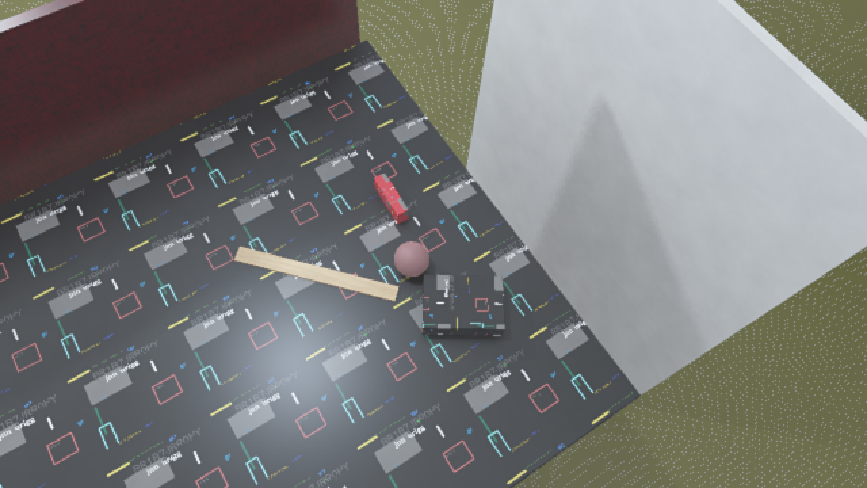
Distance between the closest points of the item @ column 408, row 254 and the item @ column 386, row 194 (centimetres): 5.3 centimetres
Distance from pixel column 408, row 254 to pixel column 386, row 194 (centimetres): 12.9 centimetres
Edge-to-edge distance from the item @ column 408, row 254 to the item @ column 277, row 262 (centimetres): 2.1 centimetres
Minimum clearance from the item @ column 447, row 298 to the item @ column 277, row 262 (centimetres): 3.8 centimetres
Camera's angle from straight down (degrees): 26°
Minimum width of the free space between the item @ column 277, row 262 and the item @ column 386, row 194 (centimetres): 11.1 centimetres
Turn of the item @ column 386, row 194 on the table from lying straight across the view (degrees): 59°
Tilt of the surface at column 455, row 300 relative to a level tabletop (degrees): 0°
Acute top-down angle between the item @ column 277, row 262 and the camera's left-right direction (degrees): 14°
